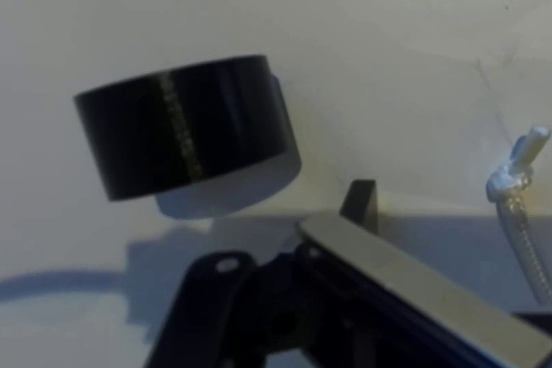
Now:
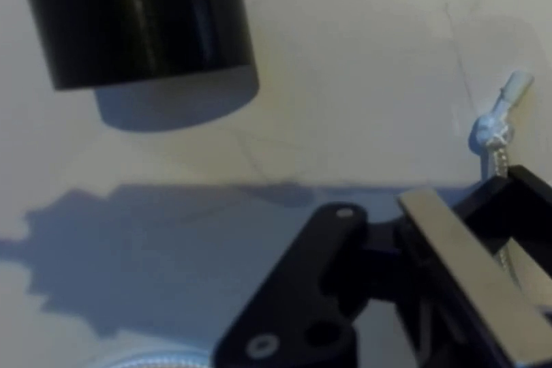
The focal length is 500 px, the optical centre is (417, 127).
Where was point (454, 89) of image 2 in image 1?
[497, 144]
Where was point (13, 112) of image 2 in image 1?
[83, 211]
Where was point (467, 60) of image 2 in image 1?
[507, 113]
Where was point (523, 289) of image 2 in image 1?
out of view
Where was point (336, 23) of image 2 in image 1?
[370, 93]
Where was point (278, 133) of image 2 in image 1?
[325, 207]
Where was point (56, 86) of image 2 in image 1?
[111, 197]
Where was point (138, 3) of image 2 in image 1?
[175, 113]
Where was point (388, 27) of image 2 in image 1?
[421, 90]
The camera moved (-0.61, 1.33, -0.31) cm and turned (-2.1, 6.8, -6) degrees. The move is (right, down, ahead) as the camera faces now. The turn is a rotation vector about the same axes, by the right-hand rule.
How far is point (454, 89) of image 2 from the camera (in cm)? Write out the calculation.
Match in image 1: (497, 144)
Lens distortion: small
Without the rotation = (497, 144) rotated by (2.1, -6.8, 6) degrees = (436, 131)
Parallax in y = 131 - 89 = 42 px
Pixels from centre = 131 - 127 = 4 px
Depth = (focal length * move down - pixels from centre * move ahead) / parallax = (500 * 1.33 - 4 * (-0.31)) / 42 = (665 - (-1.24)) / 42 = 666.24 / 42 = 15.9 cm
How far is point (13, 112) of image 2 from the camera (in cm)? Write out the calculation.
Match in image 1: (83, 211)
Lens distortion: small
Without the rotation = (83, 211) rotated by (2.1, -6.8, 6) degrees = (-16, 158)
Parallax in y = 158 - 112 = 46 px
Pixels from centre = 158 - 127 = 31 px
Depth = (focal length * move down - pixels from centre * move ahead) / parallax = (500 * 1.33 - 31 * (-0.31)) / 46 = (665 - (-9.61)) / 46 = 674.61 / 46 = 14.7 cm
